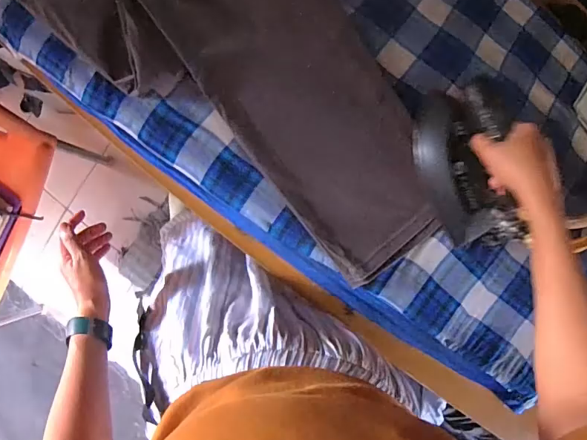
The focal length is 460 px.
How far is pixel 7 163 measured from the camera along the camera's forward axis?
0.752 m

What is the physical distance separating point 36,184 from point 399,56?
719 millimetres

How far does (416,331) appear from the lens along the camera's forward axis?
56.0 centimetres

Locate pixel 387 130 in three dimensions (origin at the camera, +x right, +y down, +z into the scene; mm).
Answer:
(113, -110, 545)

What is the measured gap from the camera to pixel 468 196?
0.525 meters

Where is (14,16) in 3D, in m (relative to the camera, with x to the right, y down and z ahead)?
(-0.393, -0.281, 0.500)

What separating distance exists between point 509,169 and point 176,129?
0.372 metres

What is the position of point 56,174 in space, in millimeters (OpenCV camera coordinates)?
(-682, -137, 1183)

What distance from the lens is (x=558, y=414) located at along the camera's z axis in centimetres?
29.9

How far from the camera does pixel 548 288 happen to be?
0.368 m

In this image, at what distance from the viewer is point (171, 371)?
0.400 meters

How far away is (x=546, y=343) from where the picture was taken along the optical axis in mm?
354

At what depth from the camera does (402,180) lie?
547mm

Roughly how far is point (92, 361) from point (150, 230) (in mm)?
807

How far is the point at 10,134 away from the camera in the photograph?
30.68 inches
